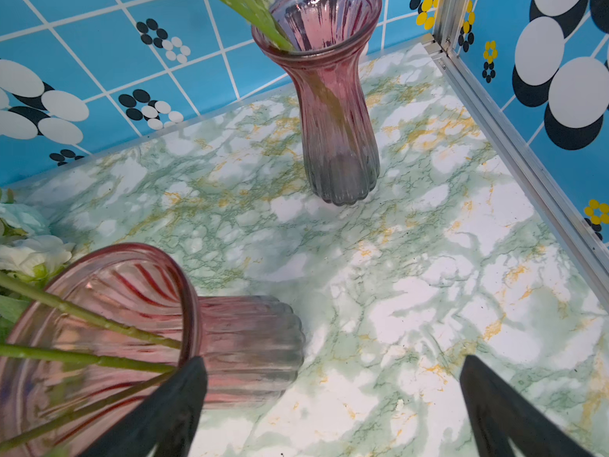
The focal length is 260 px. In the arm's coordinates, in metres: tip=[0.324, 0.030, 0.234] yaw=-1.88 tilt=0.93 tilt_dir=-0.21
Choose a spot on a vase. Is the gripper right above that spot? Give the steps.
Vase: pixel (328, 23)
Going straight down, the gripper lands at: (351, 365)
Gap right in the image ≈ -0.005 m
Gap up in the image ≈ 0.248 m
Image right, in the arm's axes = (cos(yaw), sin(yaw)) = (cos(-1.88), sin(-1.88)) = (-0.304, -0.953)
Image up, in the arm's axes = (-sin(yaw), cos(yaw)) = (0.953, -0.304)
Move = gap right × image right + gap up × image up = -0.005 × (-0.304, -0.953) + 0.248 × (0.953, -0.304) = (0.238, -0.071) m
Goal = tip + move = (0.324, 0.030) + (0.238, -0.071) = (0.562, -0.041) m
Distance to move = √(0.238² + (-0.071)²) = 0.248 m
Lined up (within 0.02 m)? 0.248 ≥ 0.02, so no
